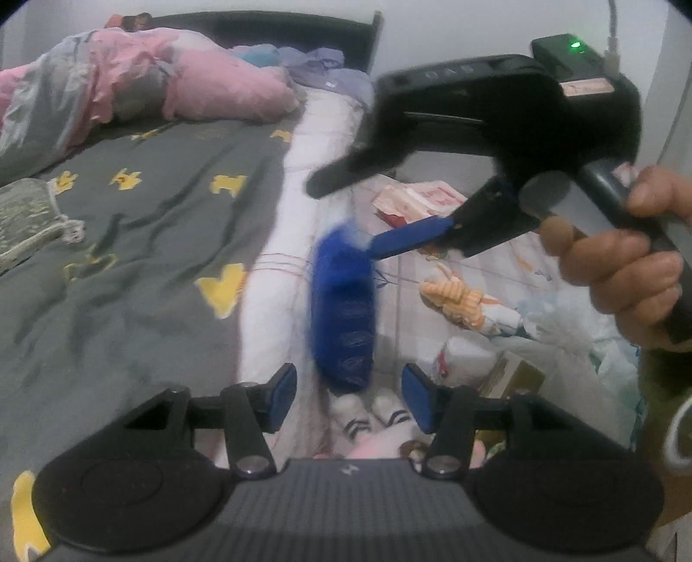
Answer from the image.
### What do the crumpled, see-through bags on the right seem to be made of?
Thin plastic

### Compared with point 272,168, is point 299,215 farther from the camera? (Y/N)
N

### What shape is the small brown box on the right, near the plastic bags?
It is a rectangular box.

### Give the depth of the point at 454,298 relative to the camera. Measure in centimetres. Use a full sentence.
Looking through the camera, the point at 454,298 is about 36 centimetres away.

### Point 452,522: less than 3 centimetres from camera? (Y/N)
N

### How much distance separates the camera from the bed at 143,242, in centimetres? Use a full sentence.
The estimated depth of the bed at 143,242 from the camera is 30 centimetres.

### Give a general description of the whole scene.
A bed with a dark grey cover patterned in yellow fills the left side, with pink bedding piled toward its far end. On the right, a hand holds a black device above a cluttered area with toys, a small box and plastic bags. A blurry blue object is in the middle, and black gripper jaws with blue tips are at the bottom.

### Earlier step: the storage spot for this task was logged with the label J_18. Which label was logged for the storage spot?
J_18

